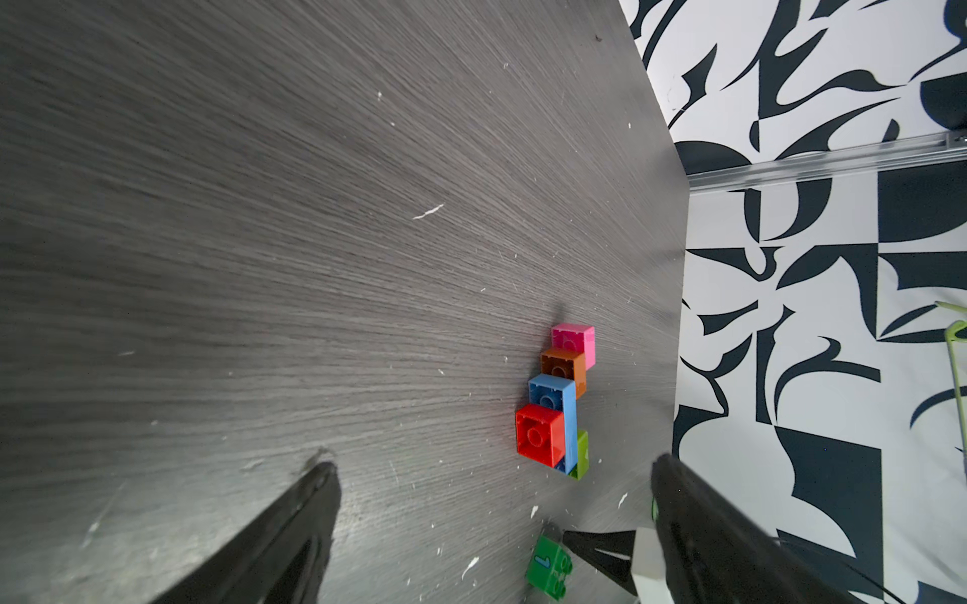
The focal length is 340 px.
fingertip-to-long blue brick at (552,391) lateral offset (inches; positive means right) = +1.8
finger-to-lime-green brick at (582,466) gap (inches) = 8.4
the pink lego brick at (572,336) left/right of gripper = right
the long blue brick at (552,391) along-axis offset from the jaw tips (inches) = 5.4
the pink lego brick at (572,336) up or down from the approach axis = down
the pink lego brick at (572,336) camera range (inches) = 11.0
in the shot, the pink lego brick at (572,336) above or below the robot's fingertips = above
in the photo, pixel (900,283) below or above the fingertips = above
